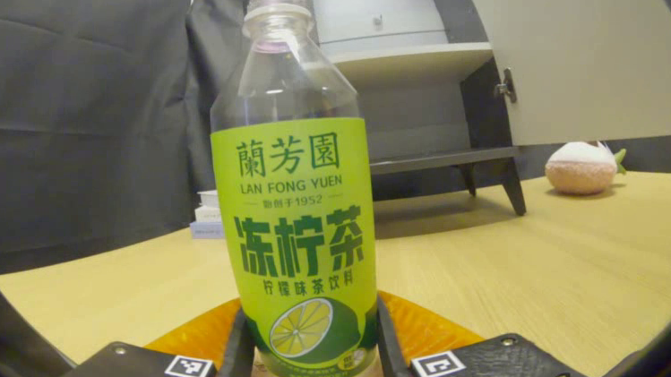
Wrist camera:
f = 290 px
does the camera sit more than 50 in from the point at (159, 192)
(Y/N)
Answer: N
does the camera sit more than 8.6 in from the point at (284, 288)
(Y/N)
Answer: N
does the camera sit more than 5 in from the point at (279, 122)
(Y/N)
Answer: N
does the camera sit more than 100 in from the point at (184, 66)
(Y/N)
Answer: N
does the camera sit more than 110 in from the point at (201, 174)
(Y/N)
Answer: N
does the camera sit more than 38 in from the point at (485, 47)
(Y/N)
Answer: N
